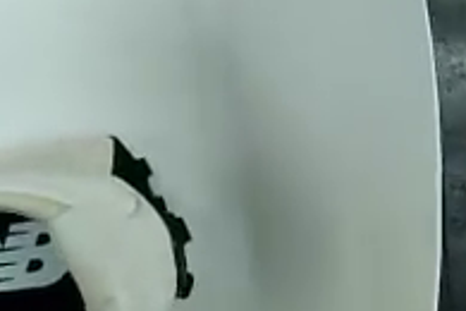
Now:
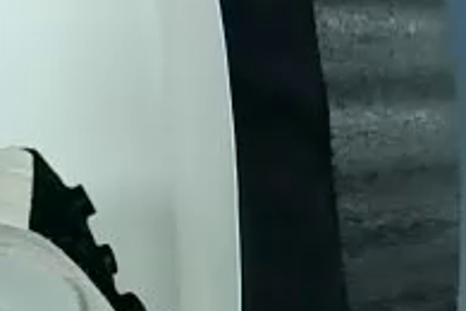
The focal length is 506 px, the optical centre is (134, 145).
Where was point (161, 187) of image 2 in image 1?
[226, 147]
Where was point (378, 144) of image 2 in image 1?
out of view
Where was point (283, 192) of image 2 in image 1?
hidden
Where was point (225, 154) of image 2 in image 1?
[411, 56]
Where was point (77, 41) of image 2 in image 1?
out of view
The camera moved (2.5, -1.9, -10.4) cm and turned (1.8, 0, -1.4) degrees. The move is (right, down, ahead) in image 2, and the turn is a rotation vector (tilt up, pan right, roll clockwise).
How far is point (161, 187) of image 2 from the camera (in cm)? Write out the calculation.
In image 1: (226, 147)
Lens distortion: small
Corrected for the turn = (226, 147) rotated by (-1.8, 0, 1.4) degrees = (226, 165)
Shift in x = 226 - 161 = 65 px
Pixels from centre = 226 - 134 = 92 px
Depth = (focal length * move right - pixels from centre * move ahead) / shift = (506 * 2.5 - 92 * (-10.4)) / 65 = (1265 - (-956.8)) / 65 = 2221.8 / 65 = 34.2 cm
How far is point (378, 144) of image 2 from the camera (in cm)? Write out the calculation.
In image 1: out of view, so can't triangulate
Depth ~ 35.8 cm
